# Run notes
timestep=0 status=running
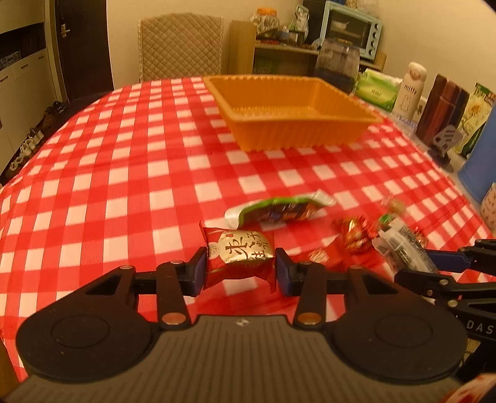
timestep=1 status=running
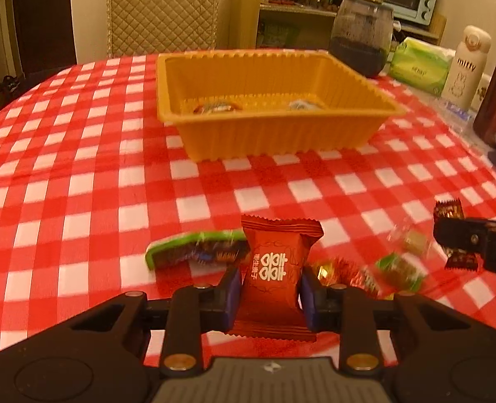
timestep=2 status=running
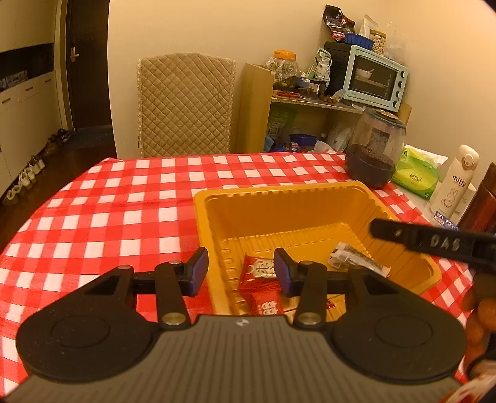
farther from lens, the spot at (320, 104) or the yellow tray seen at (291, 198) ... the spot at (320, 104)
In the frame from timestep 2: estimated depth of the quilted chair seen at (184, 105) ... 37.3in
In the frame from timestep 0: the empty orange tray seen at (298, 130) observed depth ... 12.3in
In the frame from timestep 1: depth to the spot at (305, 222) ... 6.0in
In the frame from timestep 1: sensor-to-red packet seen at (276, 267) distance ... 5.5in
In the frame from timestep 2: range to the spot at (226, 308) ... 6.5in
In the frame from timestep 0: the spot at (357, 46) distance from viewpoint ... 42.7in
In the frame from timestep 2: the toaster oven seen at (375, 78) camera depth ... 39.0in
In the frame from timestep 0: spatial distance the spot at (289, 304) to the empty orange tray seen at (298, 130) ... 9.1in
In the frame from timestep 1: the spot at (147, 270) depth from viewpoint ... 9.0in
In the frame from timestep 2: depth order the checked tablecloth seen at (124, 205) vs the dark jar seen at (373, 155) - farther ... the dark jar
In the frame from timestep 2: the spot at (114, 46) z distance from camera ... 34.3in
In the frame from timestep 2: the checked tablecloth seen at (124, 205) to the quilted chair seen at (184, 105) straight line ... 28.9in
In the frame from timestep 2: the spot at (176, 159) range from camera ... 18.8in
